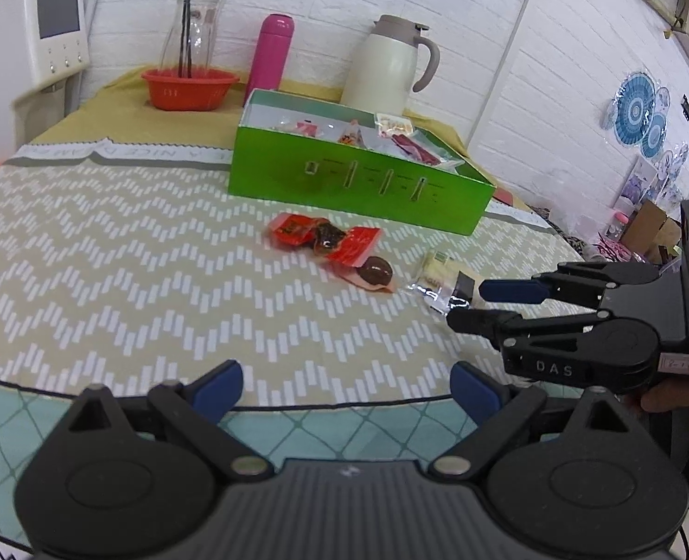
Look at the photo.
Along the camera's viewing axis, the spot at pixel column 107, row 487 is 4.2 cm out.
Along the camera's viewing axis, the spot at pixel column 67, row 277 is 17.3 cm out.
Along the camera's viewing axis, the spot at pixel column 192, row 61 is 47.0 cm out.
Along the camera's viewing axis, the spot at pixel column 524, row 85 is 73.0 cm out.
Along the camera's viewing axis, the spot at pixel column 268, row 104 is 43.1 cm out.
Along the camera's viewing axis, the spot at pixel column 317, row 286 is 24.0 cm out.
